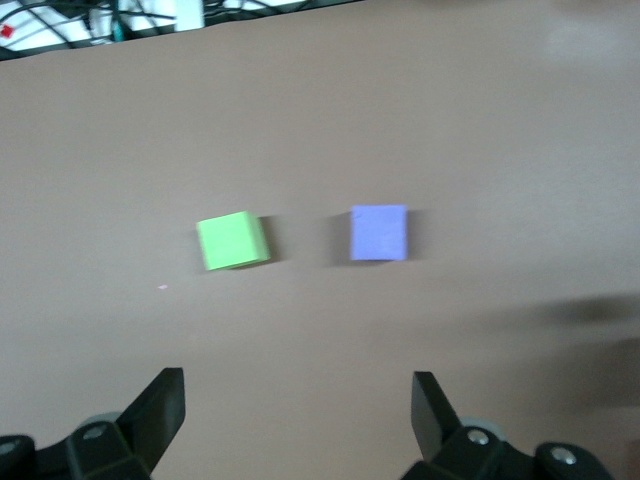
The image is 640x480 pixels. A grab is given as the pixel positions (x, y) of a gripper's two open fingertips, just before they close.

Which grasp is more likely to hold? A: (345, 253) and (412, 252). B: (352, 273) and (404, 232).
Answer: A

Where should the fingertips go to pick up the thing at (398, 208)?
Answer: [[345, 234], [411, 234]]

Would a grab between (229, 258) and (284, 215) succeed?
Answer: No

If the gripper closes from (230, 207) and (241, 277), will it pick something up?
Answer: Yes

